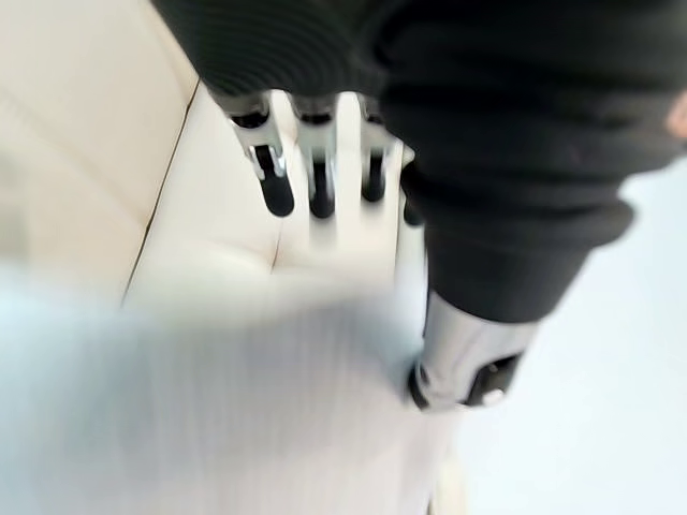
Can you see whether the spot at (414, 165) or the spot at (169, 33) is farther from the camera?
A) the spot at (414, 165)
B) the spot at (169, 33)
-> B)
Can you see whether the spot at (190, 55) or the spot at (528, 147) is farther from the camera?
A) the spot at (190, 55)
B) the spot at (528, 147)
-> A)
Depth estimate for the spot at (530, 253), please.
A) 0.031 m
B) 0.015 m
C) 0.007 m
D) 0.066 m
-> D)
Tell me the distance from the camera to the spot at (580, 241).
A) 0.061 m
B) 0.034 m
-> A)
Looking at this photo, what's the depth of the spot at (561, 254)?
A) 0.015 m
B) 0.031 m
C) 0.064 m
-> C)
Please determine how far apart the spot at (414, 165) and the spot at (190, 55) are.
A) 0.076 m
B) 0.201 m
C) 0.124 m
D) 0.326 m
-> A)
